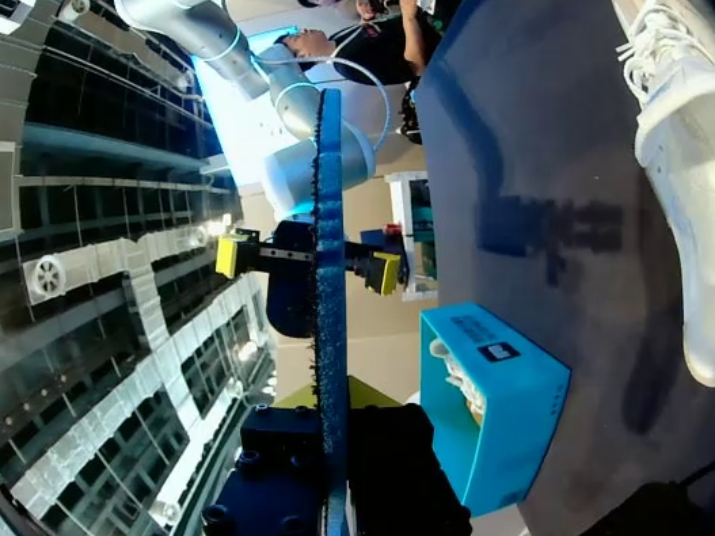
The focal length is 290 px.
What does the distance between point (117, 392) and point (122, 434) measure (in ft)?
2.759

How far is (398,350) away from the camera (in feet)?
8.787

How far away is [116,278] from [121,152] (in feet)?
8.177

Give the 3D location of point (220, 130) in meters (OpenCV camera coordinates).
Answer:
(-0.883, -0.901, 1.568)

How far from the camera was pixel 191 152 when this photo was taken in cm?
593.3

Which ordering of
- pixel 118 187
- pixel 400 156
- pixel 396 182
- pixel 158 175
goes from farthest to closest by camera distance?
pixel 158 175 > pixel 118 187 > pixel 400 156 > pixel 396 182

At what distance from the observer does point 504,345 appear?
406 millimetres

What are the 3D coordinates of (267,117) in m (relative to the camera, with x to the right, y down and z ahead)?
(-0.557, -0.962, 1.584)

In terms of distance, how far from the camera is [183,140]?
18.371 ft

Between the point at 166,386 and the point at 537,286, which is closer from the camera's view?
the point at 537,286

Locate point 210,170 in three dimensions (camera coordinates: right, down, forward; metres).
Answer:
(-3.865, -2.616, 6.611)

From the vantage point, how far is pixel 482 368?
1.169 feet

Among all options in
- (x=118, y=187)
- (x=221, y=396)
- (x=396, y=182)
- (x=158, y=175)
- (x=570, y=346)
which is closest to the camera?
(x=570, y=346)

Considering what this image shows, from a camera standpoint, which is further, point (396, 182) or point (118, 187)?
point (118, 187)

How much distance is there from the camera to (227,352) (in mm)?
7068

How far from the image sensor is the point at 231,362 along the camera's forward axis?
23.488 feet

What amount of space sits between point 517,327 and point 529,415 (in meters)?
0.182

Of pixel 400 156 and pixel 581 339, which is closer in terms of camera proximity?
pixel 581 339

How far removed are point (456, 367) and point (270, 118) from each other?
1745 millimetres

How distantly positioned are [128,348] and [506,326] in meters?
6.147

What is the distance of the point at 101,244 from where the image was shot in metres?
3.550

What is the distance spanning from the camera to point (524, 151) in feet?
1.184

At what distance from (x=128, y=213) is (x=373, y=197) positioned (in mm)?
5242
